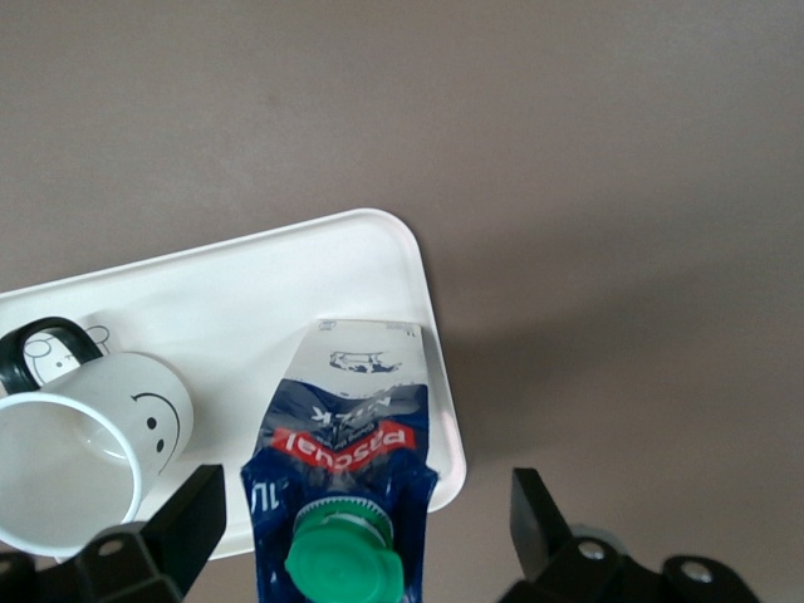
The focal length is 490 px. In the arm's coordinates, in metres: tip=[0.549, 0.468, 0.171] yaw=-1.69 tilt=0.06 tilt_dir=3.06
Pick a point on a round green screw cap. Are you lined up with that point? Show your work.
Round green screw cap: at (342, 559)
Going straight down, the gripper lands at: (373, 480)
Gap right in the picture ≈ -0.009 m
Gap up in the picture ≈ -0.012 m
Picture right, in the arm's axes = (cos(yaw), sin(yaw)) = (cos(-1.69), sin(-1.69)) = (-0.119, -0.993)
Picture up, in the arm's axes = (-sin(yaw), cos(yaw)) = (0.993, -0.119)
Move = gap right · picture right + gap up · picture up = -0.009 · (-0.119, -0.993) + (-0.012) · (0.993, -0.119) = (-0.011, 0.010) m
Goal = tip + move = (0.549, 0.468) + (-0.011, 0.010) = (0.538, 0.478) m
Distance to move = √((-0.011)² + 0.010²) = 0.015 m
Lined up (within 0.02 m)? 0.015 < 0.02, so yes
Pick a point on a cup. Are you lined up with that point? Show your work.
Cup: at (91, 439)
Going straight down, the gripper lands at: (373, 480)
Gap right in the picture ≈ -0.207 m
Gap up in the picture ≈ -0.060 m (measured parallel to the ground, though from here the point appears above the landing spot)
Picture right, in the arm's axes = (cos(yaw), sin(yaw)) = (cos(-1.69), sin(-1.69)) = (-0.119, -0.993)
Picture up, in the arm's axes = (-sin(yaw), cos(yaw)) = (0.993, -0.119)
Move = gap right · picture right + gap up · picture up = -0.207 · (-0.119, -0.993) + (-0.060) · (0.993, -0.119) = (-0.035, 0.213) m
Goal = tip + move = (0.549, 0.468) + (-0.035, 0.213) = (0.514, 0.681) m
Distance to move = √((-0.035)² + 0.213²) = 0.216 m
Lined up (within 0.02 m)? 0.216 ≥ 0.02, so no
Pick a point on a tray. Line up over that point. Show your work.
Tray: at (221, 310)
Going straight down, the gripper lands at: (373, 480)
Gap right in the picture ≈ -0.110 m
Gap up in the picture ≈ 0.028 m
Picture right, in the arm's axes = (cos(yaw), sin(yaw)) = (cos(-1.69), sin(-1.69)) = (-0.119, -0.993)
Picture up, in the arm's axes = (-sin(yaw), cos(yaw)) = (0.993, -0.119)
Move = gap right · picture right + gap up · picture up = -0.110 · (-0.119, -0.993) + 0.028 · (0.993, -0.119) = (0.041, 0.106) m
Goal = tip + move = (0.549, 0.468) + (0.041, 0.106) = (0.590, 0.574) m
Distance to move = √(0.041² + 0.106²) = 0.114 m
Lined up before moving (within 0.02 m)? 0.114 ≥ 0.02, so no
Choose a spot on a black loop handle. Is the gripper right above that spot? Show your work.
Black loop handle: at (18, 380)
Going straight down, the gripper lands at: (373, 480)
Gap right in the picture ≈ -0.206 m
Gap up in the picture ≈ 0.002 m
Picture right, in the arm's axes = (cos(yaw), sin(yaw)) = (cos(-1.69), sin(-1.69)) = (-0.119, -0.993)
Picture up, in the arm's axes = (-sin(yaw), cos(yaw)) = (0.993, -0.119)
Move = gap right · picture right + gap up · picture up = -0.206 · (-0.119, -0.993) + 0.002 · (0.993, -0.119) = (0.026, 0.204) m
Goal = tip + move = (0.549, 0.468) + (0.026, 0.204) = (0.575, 0.672) m
Distance to move = √(0.026² + 0.204²) = 0.206 m
Lined up (within 0.02 m)? 0.206 ≥ 0.02, so no
